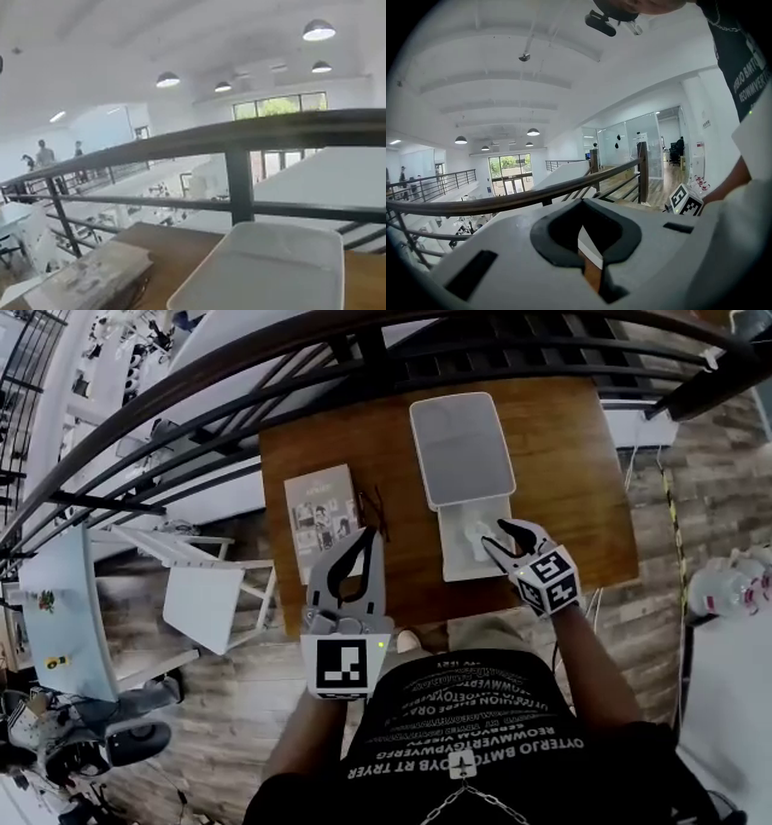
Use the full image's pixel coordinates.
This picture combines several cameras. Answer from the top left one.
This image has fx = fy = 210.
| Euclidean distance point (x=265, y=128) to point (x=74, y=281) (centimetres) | 56.7 |
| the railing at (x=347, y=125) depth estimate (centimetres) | 40.6 |
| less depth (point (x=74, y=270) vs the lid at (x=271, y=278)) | lid at (x=271, y=278) |
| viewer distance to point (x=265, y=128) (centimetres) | 50.8 |
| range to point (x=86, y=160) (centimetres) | 95.6 |
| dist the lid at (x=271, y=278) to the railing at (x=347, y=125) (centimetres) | 35.3 |
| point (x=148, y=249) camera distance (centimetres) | 53.4 |
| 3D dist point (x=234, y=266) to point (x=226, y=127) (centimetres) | 36.5 |
